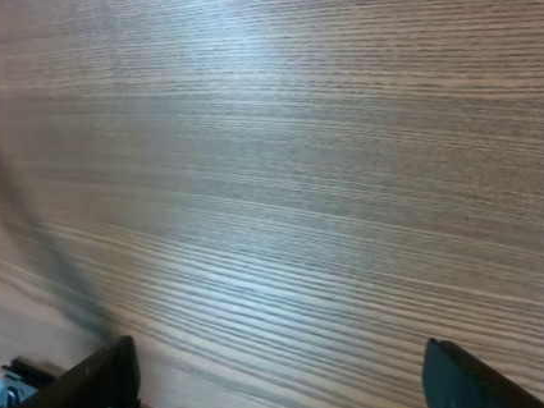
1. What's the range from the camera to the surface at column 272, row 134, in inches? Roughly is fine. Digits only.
12
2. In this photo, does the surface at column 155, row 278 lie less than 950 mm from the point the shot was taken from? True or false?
True.
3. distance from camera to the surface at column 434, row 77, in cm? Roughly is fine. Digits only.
24
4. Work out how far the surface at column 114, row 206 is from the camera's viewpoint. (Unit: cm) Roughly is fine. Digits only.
40
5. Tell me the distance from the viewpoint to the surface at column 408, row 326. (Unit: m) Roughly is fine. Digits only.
0.29
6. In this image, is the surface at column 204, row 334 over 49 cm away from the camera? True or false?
False.
